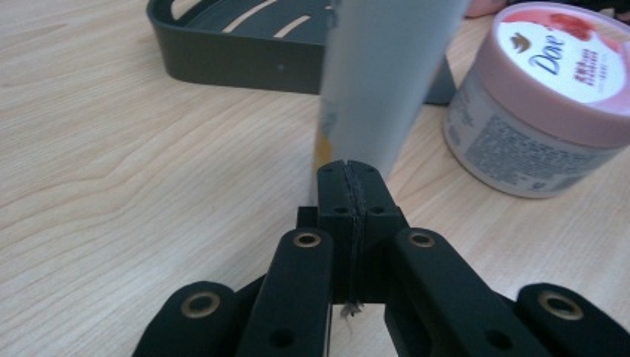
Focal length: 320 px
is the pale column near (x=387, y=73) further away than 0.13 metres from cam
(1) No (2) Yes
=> (1) No
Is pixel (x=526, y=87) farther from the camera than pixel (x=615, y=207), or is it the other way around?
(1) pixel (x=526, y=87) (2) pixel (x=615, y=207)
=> (2) pixel (x=615, y=207)
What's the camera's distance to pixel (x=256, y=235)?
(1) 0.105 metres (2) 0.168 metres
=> (2) 0.168 metres
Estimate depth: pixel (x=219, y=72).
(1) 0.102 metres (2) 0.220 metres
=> (2) 0.220 metres
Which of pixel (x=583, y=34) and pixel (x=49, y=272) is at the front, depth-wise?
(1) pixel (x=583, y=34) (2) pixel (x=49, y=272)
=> (2) pixel (x=49, y=272)
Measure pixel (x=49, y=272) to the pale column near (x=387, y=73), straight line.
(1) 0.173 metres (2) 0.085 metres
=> (1) 0.173 metres
